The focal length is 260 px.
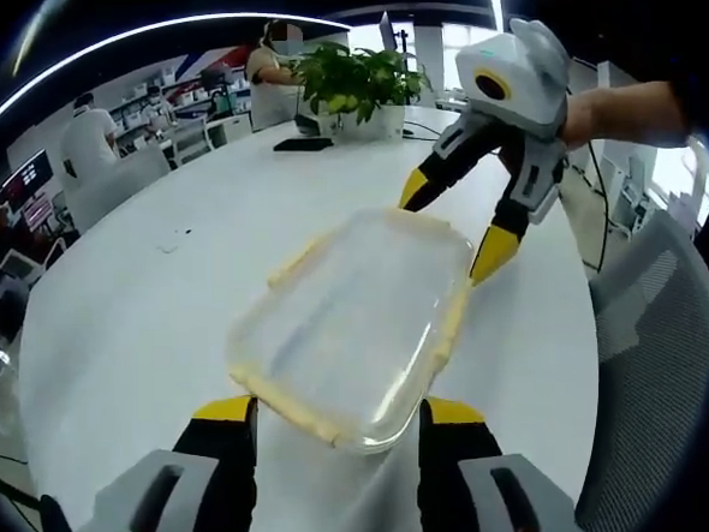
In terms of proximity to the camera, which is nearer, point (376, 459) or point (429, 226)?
point (376, 459)

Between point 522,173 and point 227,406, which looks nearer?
point 227,406

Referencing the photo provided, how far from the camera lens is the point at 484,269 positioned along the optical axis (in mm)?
155

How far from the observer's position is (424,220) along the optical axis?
0.202 m

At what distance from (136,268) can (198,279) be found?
15.9cm

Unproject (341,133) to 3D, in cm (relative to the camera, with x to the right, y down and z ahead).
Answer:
(-3.3, -40.0, 69.6)

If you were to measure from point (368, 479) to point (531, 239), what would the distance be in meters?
0.362

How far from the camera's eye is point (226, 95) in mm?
3107

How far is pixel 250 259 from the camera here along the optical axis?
0.939 ft

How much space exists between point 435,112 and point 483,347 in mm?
1547

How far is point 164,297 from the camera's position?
245 millimetres

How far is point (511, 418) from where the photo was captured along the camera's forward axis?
140 millimetres

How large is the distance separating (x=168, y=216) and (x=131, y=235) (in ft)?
0.329

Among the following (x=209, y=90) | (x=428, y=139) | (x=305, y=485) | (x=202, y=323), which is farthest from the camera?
(x=209, y=90)

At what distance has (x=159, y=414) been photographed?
0.459ft

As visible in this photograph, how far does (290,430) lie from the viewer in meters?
0.145

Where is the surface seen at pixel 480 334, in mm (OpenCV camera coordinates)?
(112, 59, 201)
